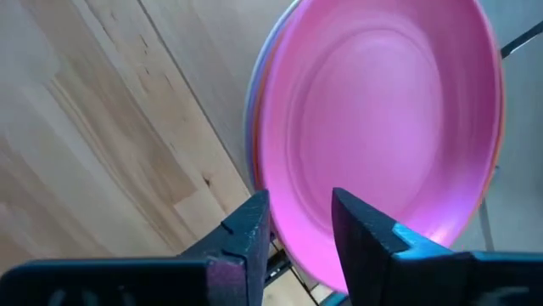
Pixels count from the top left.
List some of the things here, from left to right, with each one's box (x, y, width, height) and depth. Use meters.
light blue plate: [244, 0, 55, 188], 0.139 m
pink plate: [260, 0, 241, 292], 0.189 m

